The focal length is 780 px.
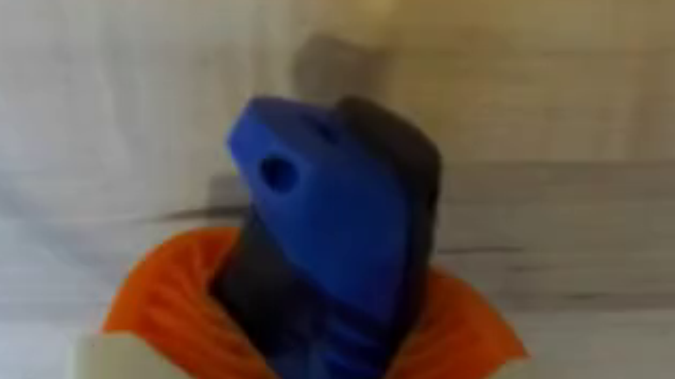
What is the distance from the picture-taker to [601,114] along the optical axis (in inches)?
8.36

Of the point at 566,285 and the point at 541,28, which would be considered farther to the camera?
the point at 566,285

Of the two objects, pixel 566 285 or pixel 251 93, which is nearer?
pixel 251 93

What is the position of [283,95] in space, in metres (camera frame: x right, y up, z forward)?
(-0.014, 0.025, 0.207)

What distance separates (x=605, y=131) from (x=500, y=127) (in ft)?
0.09

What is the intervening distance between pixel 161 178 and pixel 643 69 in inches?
5.16

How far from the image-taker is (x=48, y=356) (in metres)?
0.23

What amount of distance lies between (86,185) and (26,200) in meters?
0.02

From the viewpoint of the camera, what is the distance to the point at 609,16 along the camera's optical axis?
0.20 meters

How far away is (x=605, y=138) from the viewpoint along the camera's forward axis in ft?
0.70

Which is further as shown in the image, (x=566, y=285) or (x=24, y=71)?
(x=566, y=285)

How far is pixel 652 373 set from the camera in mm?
244

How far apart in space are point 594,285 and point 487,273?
1.29 inches

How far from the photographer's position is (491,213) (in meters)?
0.22

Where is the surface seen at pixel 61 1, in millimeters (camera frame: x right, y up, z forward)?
(-68, 46, 196)

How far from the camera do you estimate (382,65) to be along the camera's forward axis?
20.5cm

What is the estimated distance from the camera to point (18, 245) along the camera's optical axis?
221mm

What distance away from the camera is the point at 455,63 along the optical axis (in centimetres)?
20.6

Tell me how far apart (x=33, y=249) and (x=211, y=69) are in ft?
0.24

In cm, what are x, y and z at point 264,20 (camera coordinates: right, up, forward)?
(-1.8, 4.2, 20.0)
